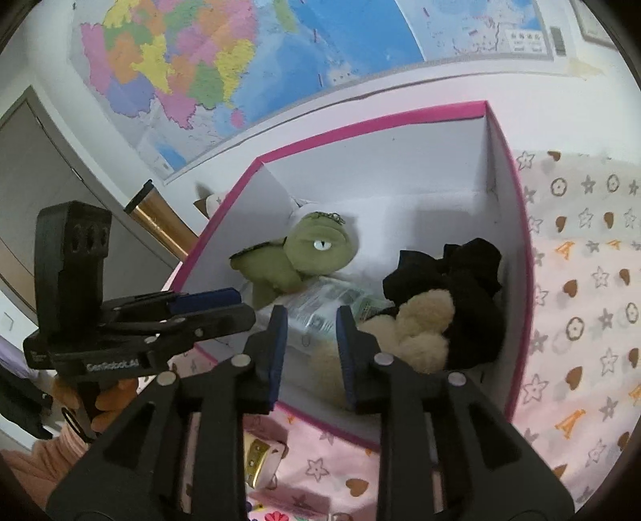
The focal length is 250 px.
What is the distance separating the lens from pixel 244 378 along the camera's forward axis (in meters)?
0.076

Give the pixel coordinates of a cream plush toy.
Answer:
(421, 329)

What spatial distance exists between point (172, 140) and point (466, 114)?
543 millimetres

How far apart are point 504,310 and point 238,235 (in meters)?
0.290

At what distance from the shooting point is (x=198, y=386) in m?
0.071

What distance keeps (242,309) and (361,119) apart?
23.4cm

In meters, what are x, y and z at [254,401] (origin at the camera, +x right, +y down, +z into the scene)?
(-0.019, 0.049, 0.068)

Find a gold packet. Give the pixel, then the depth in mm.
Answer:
(261, 457), 149 mm

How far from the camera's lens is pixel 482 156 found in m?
0.177

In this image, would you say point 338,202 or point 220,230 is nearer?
point 220,230

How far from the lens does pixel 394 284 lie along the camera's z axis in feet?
0.525

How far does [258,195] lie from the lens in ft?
1.062

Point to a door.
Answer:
(48, 192)

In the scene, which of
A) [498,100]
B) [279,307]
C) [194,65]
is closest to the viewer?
[279,307]

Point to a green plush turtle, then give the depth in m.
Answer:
(305, 257), 0.235 m

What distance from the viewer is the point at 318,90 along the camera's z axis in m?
0.236

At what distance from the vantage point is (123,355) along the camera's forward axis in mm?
84

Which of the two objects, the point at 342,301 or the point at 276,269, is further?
the point at 276,269

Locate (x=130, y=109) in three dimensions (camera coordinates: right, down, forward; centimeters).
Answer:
(-44.4, -34.9, 40.5)

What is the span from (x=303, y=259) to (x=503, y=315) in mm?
179

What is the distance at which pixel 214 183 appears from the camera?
0.529 m
